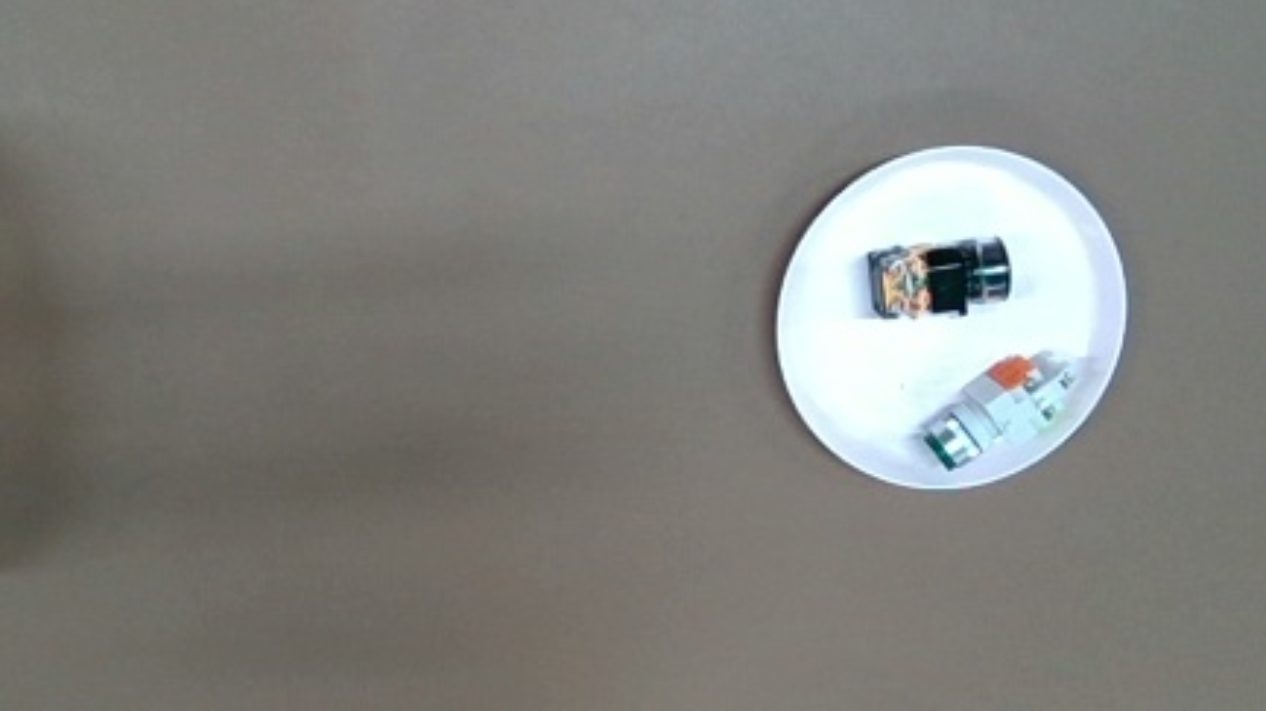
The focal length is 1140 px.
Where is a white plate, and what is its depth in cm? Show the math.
Pixel: (869, 378)
Endpoints: (779, 317), (1124, 317)
Span in pixels = 1124 - 779 = 345 px
Physical span ~ 18.4 cm
Distance from the camera = focal length * physical span / span in pixels = 1140 * 18.4 / 345 = 60.8 cm
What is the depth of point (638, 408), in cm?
62.7
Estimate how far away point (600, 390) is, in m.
0.625
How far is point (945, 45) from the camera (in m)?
0.582
